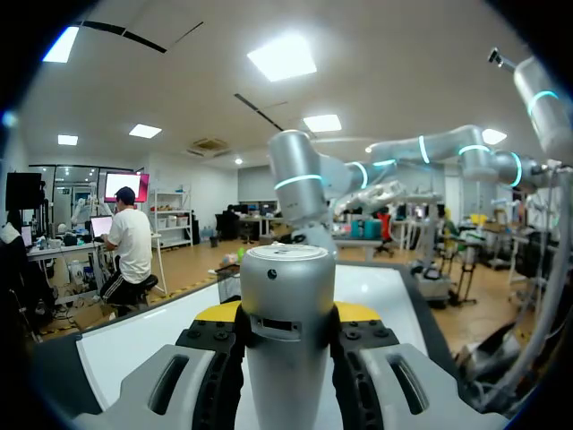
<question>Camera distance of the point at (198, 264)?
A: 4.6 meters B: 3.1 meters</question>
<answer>B</answer>
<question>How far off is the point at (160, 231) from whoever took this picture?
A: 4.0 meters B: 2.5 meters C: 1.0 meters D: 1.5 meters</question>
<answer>A</answer>
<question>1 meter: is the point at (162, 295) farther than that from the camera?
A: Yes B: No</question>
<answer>A</answer>
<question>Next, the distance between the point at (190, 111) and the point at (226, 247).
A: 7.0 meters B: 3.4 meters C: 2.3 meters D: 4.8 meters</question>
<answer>B</answer>
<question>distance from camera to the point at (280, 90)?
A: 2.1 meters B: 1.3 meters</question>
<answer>A</answer>
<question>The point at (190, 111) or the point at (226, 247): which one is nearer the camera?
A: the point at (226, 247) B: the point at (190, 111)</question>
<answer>B</answer>
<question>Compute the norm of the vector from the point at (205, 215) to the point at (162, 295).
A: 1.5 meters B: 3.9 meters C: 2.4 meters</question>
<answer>B</answer>
